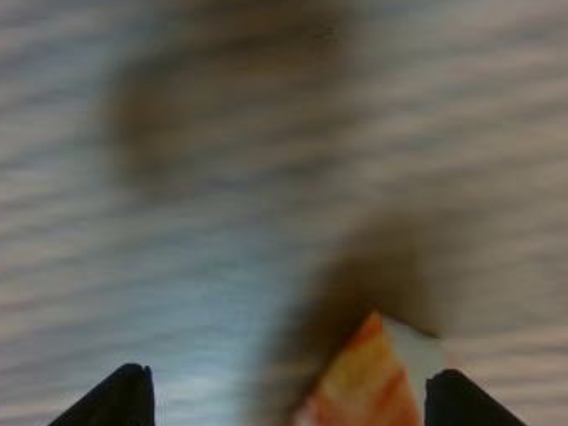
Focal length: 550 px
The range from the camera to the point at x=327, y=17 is 11.0 centimetres.
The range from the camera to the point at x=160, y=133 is 11.7 centimetres.
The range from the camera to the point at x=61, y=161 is 11.8 centimetres.
